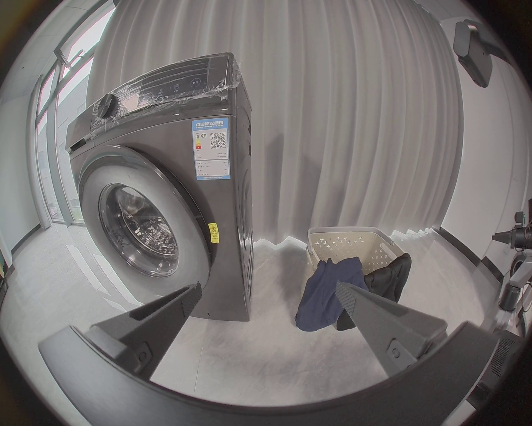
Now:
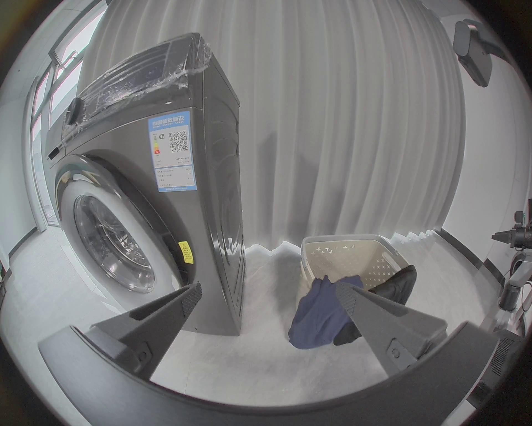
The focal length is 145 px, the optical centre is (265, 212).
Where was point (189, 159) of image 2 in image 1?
[226, 154]
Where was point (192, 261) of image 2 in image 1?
[218, 241]
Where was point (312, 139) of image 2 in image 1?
[315, 140]
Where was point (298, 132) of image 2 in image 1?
[303, 134]
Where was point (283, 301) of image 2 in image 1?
[289, 289]
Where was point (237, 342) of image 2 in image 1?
[247, 327]
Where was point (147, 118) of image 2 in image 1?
[191, 119]
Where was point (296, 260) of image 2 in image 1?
[300, 253]
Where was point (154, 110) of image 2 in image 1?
[197, 114]
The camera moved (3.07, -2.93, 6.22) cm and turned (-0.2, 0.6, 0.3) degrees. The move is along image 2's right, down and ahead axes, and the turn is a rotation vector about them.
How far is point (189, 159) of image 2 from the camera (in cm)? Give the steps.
Same point in image 1: (226, 154)
Lens distortion: too large to triangulate
Depth by eye ≈ 17.5 cm
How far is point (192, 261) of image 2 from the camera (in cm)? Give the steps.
Same point in image 1: (218, 241)
Lens distortion: too large to triangulate
Depth by eye ≈ 25.8 cm
